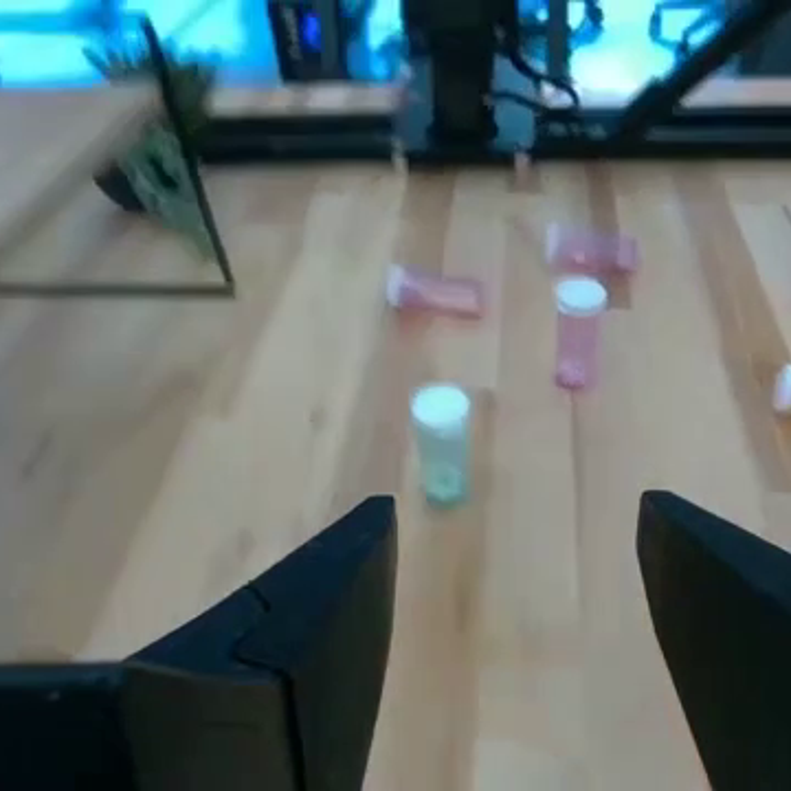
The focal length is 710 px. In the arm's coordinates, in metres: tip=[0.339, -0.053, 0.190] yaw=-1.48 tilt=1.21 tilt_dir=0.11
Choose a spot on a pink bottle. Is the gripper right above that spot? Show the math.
Pink bottle: at (578, 288)
Going straight down, the gripper lands: below the image
Gap right in the image ≈ 0.053 m
Gap up in the image ≈ 0.262 m
Image right, in the arm's axes = (cos(yaw), sin(yaw)) = (cos(-1.48), sin(-1.48)) = (0.091, -0.996)
Image up, in the arm's axes = (-sin(yaw), cos(yaw)) = (0.996, 0.091)
Move = gap right × image right + gap up × image up = 0.053 × (0.091, -0.996) + 0.262 × (0.996, 0.091) = (0.266, -0.029) m
New position = tip + move = (0.339, -0.053) + (0.266, -0.029) = (0.605, -0.082) m
Distance to move = √(0.266² + (-0.029)²) = 0.268 m
Lined up (within 0.02 m)? 0.268 ≥ 0.02, so no
